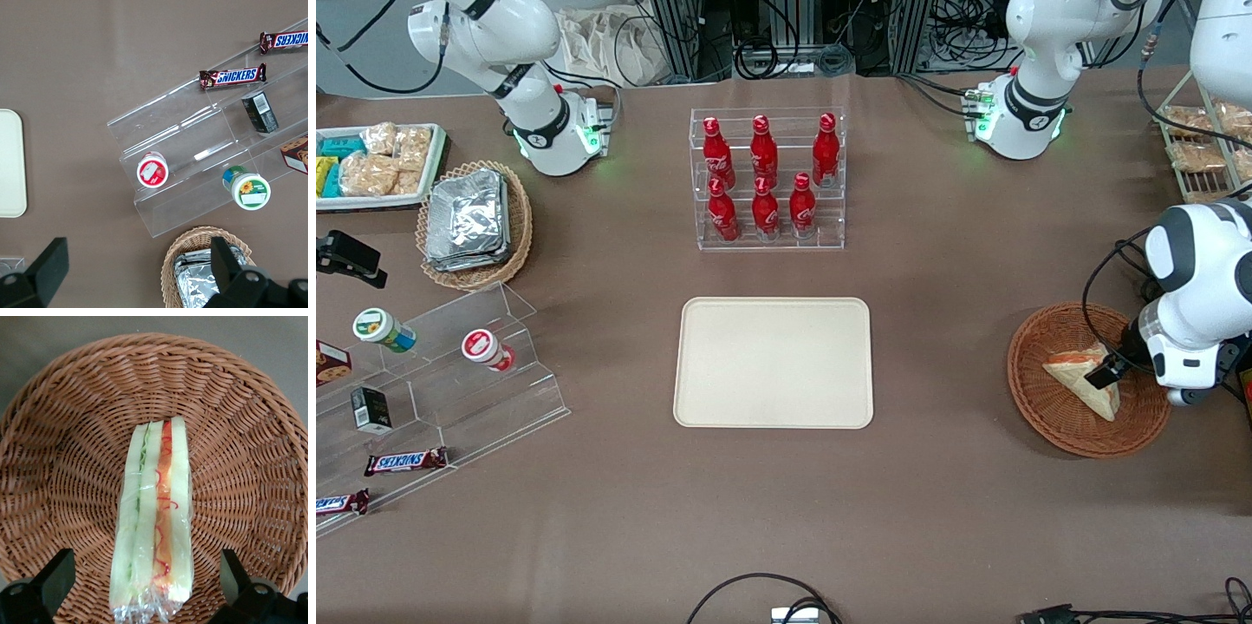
Which one is closer to the lens, the sandwich at (153, 528) or the basket at (262, 444), in this image? Reply in plain English.
Weighing the sandwich at (153, 528) against the basket at (262, 444) for camera distance, the nearer is the sandwich.
Guess how far pixel (167, 595) is from the lens. Use cm. Reply in plain English.
The estimated depth of pixel (167, 595) from the camera is 15 cm.
Tell me how far into the scene pixel (172, 404) sits, measured from the camera. Use cm. Reply in plain English.
Pixel (172, 404) has a depth from the camera of 24 cm.
Tell me if pixel (156, 594) is nearer to the camera than 7 cm.
no
Determine whether pixel (114, 349) is positioned at a distance of less than 9 cm from the camera.
no
